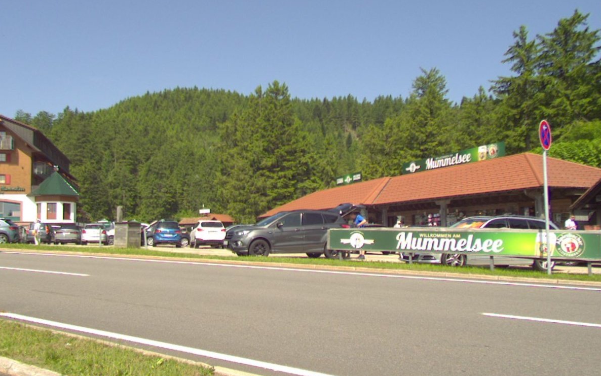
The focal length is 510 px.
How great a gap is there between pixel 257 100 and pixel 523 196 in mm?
46285

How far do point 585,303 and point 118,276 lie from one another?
855cm

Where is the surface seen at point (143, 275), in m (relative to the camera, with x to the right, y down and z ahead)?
(-3.45, 1.87, 10.75)

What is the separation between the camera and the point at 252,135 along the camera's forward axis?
76.1 meters

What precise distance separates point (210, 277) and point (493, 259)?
7.34 meters

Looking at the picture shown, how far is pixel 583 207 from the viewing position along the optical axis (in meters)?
27.9

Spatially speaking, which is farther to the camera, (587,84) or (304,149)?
(304,149)

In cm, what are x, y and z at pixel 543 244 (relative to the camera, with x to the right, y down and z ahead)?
(499, 115, 1107)

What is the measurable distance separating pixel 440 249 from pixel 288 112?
5701cm

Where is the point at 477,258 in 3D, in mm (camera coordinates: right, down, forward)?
(4388, 1715, 13230)

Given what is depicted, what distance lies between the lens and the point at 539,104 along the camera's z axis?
6346 centimetres

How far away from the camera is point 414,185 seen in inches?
1599

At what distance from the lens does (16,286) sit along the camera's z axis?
883cm

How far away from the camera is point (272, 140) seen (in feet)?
216

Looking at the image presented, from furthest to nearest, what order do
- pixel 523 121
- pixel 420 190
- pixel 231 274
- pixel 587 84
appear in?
1. pixel 523 121
2. pixel 587 84
3. pixel 420 190
4. pixel 231 274

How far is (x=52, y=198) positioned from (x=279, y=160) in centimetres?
3074

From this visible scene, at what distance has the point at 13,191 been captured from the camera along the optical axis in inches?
2529

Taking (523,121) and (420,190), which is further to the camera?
(523,121)

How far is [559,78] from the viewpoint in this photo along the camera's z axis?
61.8 metres

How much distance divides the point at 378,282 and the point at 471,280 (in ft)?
5.94

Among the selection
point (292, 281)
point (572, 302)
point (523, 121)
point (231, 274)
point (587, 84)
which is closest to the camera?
point (572, 302)

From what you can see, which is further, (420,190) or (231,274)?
(420,190)

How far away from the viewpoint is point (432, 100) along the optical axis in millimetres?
68714
